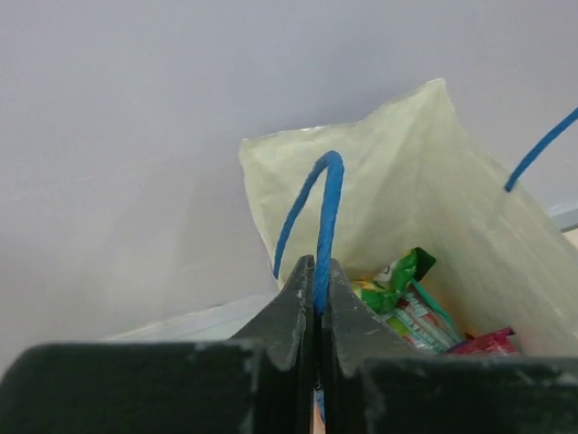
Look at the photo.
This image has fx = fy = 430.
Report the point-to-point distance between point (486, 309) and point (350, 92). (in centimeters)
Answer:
20.8cm
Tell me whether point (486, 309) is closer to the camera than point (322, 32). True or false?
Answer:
false
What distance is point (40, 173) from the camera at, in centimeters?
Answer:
31.0cm
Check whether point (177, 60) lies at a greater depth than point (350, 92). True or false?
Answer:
false
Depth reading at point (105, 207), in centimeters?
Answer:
34.8cm
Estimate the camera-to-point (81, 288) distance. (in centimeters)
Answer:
41.6cm
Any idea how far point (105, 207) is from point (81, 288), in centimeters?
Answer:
11.3cm
